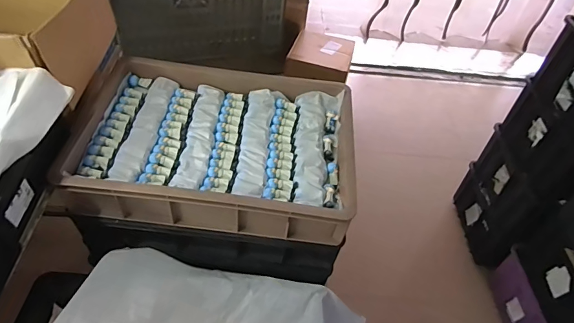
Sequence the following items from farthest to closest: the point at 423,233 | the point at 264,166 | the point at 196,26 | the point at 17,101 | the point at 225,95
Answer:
the point at 196,26, the point at 423,233, the point at 225,95, the point at 264,166, the point at 17,101

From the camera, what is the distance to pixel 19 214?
66.0 cm

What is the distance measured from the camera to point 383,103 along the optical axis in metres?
2.25

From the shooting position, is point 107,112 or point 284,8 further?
point 284,8

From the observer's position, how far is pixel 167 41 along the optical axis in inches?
78.13

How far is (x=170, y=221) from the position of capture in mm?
775

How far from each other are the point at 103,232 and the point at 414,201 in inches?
55.55

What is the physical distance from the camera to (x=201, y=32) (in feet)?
6.66

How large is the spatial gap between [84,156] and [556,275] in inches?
52.81

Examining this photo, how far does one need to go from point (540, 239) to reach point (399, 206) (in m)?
0.69

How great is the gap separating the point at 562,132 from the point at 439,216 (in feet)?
2.23

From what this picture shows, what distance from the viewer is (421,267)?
1.66 meters

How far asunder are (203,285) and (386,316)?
116.8 cm

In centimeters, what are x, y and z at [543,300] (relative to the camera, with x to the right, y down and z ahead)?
(80.8, 43.7, 119.3)

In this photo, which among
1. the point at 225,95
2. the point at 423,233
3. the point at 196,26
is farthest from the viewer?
the point at 196,26

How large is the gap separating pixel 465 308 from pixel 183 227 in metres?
1.19

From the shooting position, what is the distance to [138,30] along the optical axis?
1.87 meters

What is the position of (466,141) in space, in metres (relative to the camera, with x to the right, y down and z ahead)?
(0.950, -0.108, 2.002)

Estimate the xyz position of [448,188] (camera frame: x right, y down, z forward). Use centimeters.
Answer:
(76.3, 12.9, 178.1)

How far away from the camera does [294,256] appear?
2.760 ft

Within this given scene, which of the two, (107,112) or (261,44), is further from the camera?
(261,44)

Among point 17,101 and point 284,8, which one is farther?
point 284,8

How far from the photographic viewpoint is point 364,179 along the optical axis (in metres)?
1.97
